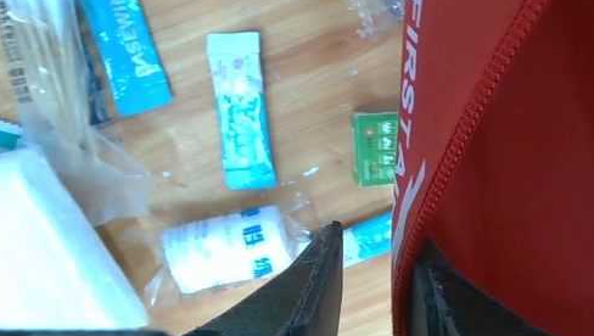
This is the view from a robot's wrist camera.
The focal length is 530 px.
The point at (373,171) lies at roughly 0.255 m from the camera.
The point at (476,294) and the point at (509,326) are 0.017 m apart.
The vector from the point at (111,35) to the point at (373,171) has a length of 0.132 m.
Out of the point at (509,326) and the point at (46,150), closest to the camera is the point at (509,326).
